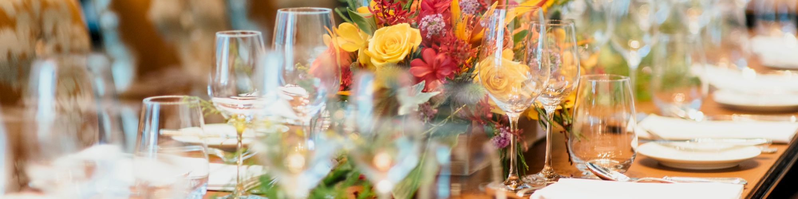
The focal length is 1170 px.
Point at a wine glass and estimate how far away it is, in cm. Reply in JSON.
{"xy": [513, 67], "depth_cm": 134.4}
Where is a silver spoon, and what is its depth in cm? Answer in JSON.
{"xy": [669, 180], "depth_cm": 141.2}
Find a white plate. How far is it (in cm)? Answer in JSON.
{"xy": [698, 155], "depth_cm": 154.6}
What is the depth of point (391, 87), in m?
1.367
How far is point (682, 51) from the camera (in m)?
1.943
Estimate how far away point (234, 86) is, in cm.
136.5
